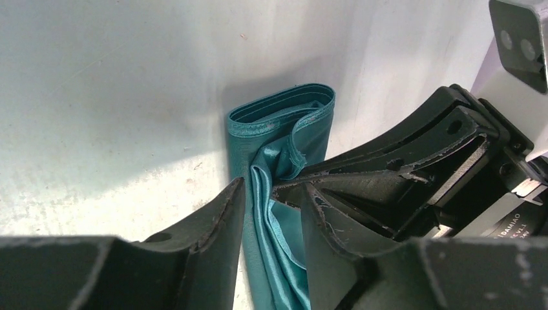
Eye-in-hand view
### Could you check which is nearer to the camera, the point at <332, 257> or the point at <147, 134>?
point at <332, 257>

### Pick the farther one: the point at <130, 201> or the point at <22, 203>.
point at <130, 201>

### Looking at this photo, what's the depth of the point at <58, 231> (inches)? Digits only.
4.6

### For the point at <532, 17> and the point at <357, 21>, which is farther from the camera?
point at <357, 21>

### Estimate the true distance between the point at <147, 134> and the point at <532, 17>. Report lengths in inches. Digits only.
6.7

